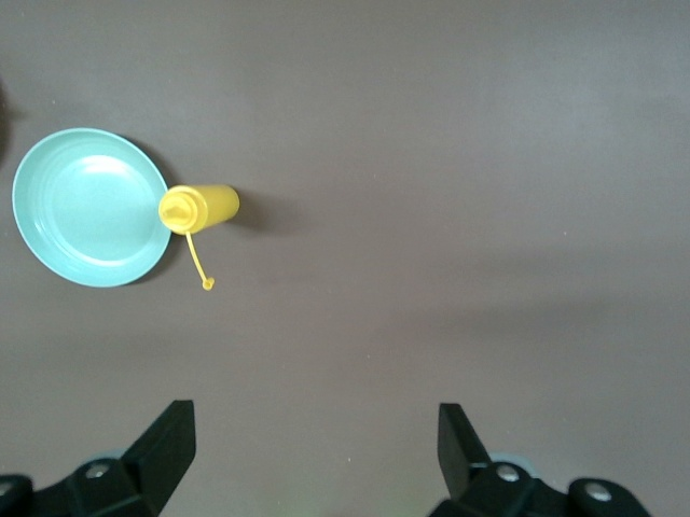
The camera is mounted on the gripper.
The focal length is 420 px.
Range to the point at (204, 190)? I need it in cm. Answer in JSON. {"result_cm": 43.5}
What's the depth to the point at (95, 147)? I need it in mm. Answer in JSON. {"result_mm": 515}
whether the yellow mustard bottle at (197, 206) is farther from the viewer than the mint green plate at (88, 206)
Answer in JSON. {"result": false}
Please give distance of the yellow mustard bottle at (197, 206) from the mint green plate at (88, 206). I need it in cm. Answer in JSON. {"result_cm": 23.3}
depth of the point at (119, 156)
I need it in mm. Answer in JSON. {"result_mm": 520}
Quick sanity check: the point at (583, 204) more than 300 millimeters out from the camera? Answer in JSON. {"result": true}
